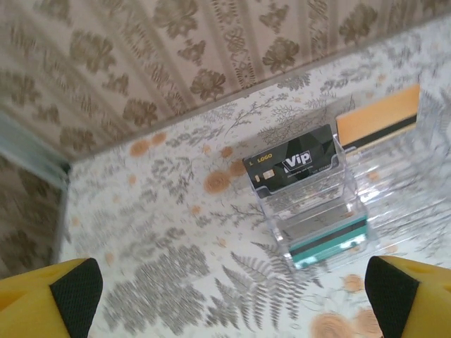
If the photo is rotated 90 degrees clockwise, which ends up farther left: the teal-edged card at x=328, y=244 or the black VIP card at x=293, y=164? the teal-edged card
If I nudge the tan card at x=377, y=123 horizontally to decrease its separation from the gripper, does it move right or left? left
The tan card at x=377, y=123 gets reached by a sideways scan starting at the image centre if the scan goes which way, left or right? right
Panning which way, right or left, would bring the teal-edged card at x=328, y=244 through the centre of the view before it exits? right
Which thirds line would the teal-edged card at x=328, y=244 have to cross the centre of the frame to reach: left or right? left
